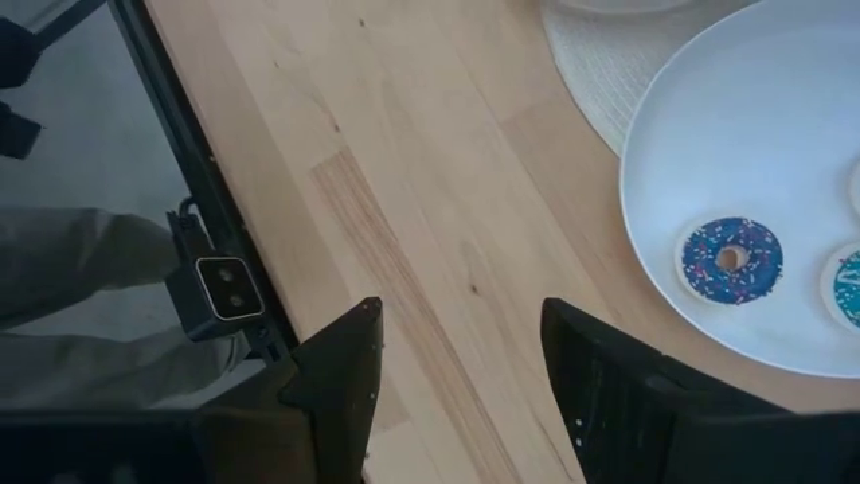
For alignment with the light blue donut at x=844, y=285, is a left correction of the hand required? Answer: No
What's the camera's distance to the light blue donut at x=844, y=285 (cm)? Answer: About 21.3 centimeters
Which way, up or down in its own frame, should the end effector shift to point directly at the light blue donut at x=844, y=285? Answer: Down
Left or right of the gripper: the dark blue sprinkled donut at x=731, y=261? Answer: Right
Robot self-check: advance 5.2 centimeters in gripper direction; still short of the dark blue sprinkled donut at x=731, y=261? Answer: Yes
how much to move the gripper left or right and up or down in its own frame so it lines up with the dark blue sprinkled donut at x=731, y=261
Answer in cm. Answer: Right: 14.7 centimeters, then down: 3.4 centimeters
